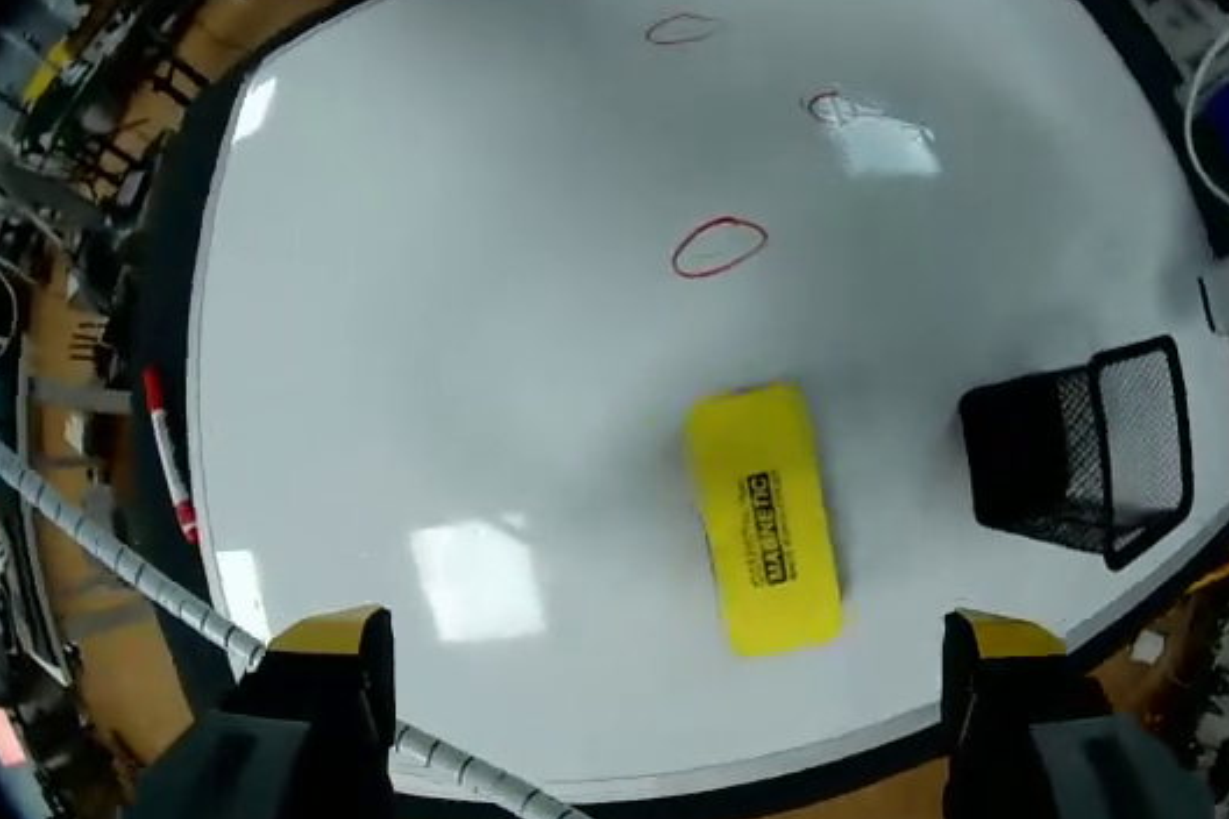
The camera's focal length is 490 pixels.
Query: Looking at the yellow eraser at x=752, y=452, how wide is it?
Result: 1.9 inches
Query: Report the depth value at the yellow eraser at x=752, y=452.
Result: 7.6 inches
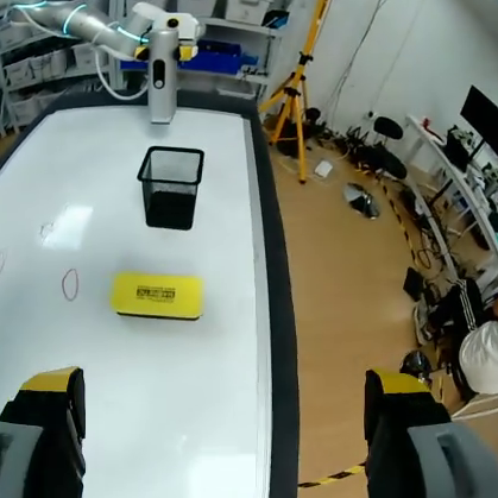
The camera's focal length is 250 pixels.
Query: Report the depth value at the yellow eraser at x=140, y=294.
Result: 11.2 inches
